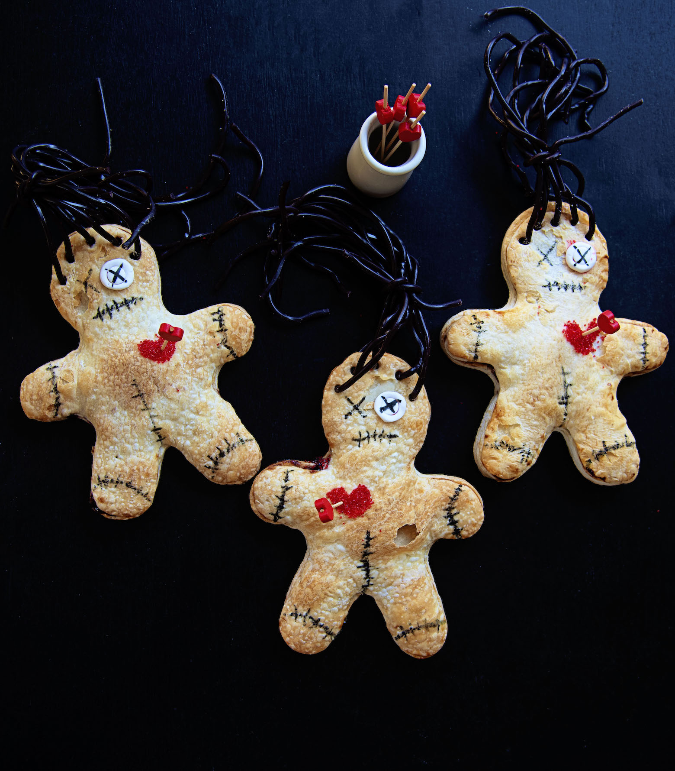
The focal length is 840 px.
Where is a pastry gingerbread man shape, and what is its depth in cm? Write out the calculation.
Pixel: (368, 515)
Opposite edges: (322, 649), (384, 355)
Apparent size = sqrt((384 - 322)^2 + (649 - 355)^2) = 300 px
True size: about 14.1 cm
Distance = focal length * true size / apparent size = 840 * 14.1 / 300 = 39.5 cm
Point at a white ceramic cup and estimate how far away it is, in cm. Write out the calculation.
Pixel: (377, 170)
Opposite edges: (347, 162), (418, 165)
Apparent size = sqrt((418 - 347)^2 + (165 - 162)^2) = 71 px
True size: about 3.4 cm
Distance = focal length * true size / apparent size = 840 * 3.4 / 71 = 40.2 cm
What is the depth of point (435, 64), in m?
0.43
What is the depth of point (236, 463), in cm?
39.8
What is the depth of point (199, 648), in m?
0.40
